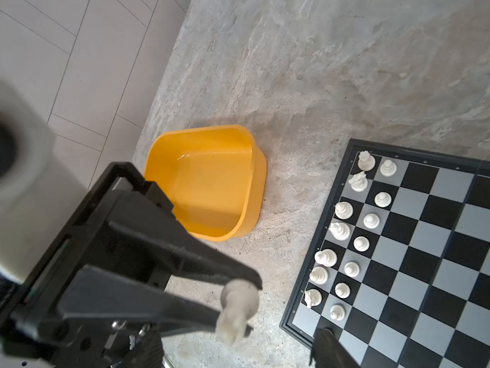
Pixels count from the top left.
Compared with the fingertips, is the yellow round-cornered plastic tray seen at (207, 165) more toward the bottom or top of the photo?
top
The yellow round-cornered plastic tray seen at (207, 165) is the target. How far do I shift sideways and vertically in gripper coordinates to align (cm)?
5.1 left, 4.9 down
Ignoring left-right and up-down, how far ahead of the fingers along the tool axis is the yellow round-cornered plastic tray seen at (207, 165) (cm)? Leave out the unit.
38.4
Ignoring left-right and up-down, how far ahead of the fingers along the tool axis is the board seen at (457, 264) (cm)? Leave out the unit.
11.9
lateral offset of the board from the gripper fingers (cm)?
21.9 right
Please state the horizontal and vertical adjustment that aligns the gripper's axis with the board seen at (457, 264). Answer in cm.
21.9 right, 6.1 down
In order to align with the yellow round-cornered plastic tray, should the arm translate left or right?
left
